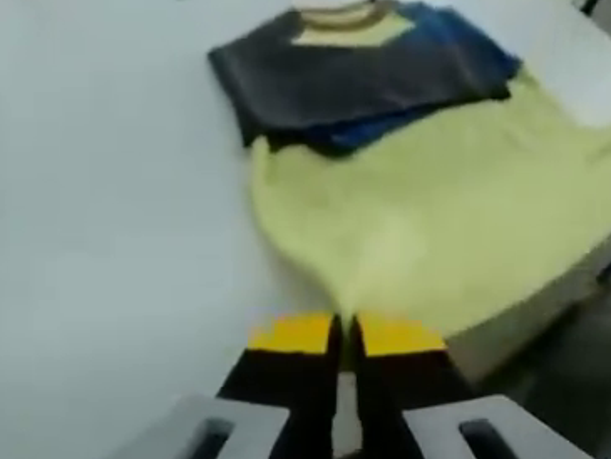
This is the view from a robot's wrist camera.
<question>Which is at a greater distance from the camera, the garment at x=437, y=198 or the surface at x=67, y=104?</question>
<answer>surface at x=67, y=104</answer>
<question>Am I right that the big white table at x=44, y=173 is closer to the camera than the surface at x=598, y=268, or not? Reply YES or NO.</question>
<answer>NO</answer>
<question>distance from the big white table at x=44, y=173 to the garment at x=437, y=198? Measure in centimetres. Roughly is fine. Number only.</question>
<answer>36</answer>
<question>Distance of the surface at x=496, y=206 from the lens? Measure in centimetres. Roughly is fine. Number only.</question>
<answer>24</answer>
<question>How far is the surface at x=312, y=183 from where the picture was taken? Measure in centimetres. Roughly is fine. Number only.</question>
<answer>27</answer>
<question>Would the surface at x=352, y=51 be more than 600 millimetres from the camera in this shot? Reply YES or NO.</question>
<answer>NO</answer>
